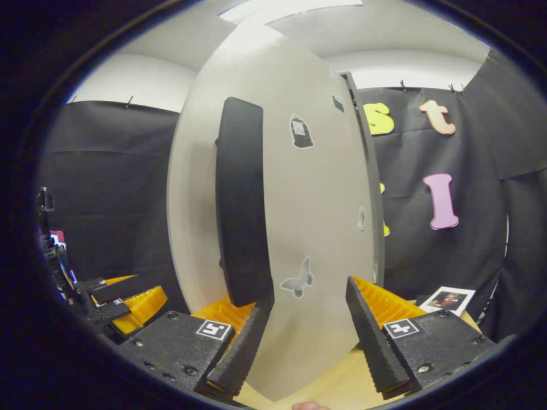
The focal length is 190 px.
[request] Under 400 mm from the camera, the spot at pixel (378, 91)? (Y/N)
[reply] N
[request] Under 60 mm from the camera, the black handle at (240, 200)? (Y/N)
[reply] N
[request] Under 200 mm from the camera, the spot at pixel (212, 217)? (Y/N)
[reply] Y
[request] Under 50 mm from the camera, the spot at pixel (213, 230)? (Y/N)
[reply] N
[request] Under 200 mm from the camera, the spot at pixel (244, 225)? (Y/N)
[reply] Y
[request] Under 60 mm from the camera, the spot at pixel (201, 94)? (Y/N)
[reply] N
